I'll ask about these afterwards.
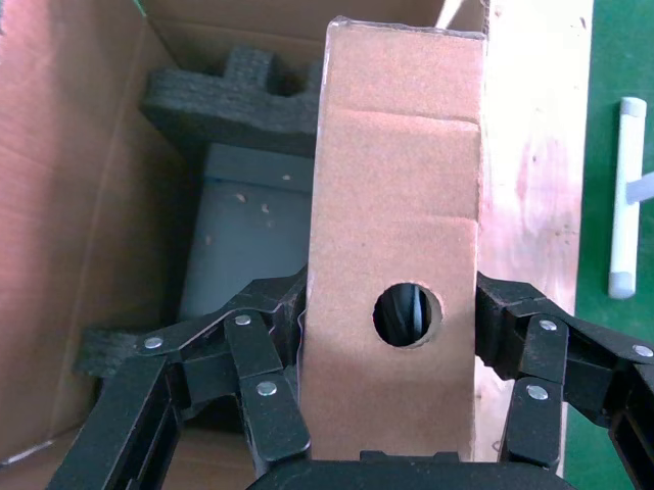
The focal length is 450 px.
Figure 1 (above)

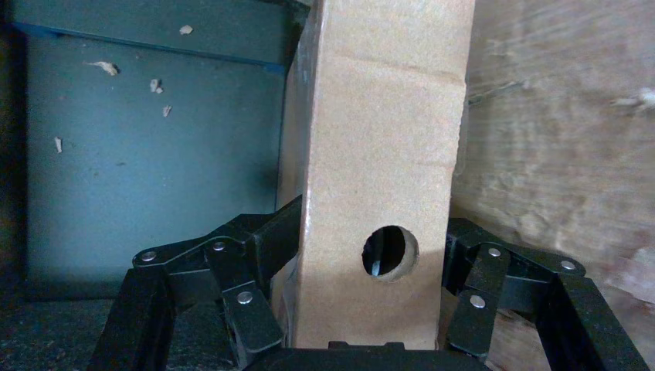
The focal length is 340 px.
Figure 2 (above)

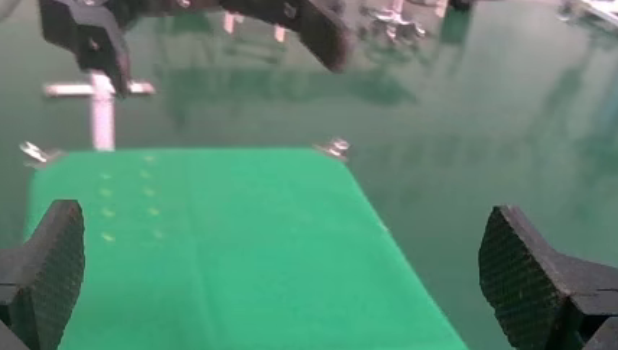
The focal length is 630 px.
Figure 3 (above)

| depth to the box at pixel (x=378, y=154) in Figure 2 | 11.5 centimetres |
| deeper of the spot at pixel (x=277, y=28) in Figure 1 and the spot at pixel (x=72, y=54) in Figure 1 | the spot at pixel (x=277, y=28) in Figure 1 |
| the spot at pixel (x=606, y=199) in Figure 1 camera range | 120.5 centimetres |
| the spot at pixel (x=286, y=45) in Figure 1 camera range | 48.6 centimetres |
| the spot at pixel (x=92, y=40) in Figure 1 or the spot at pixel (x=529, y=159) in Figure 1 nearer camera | the spot at pixel (x=92, y=40) in Figure 1 |
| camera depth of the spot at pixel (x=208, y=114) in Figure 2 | 23.7 centimetres |
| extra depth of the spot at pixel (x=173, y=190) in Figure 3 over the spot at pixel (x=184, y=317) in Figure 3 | 22.0 centimetres |
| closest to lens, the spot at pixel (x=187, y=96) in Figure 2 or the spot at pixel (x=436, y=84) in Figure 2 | the spot at pixel (x=436, y=84) in Figure 2 |
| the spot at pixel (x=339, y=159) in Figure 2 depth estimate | 11.2 centimetres |
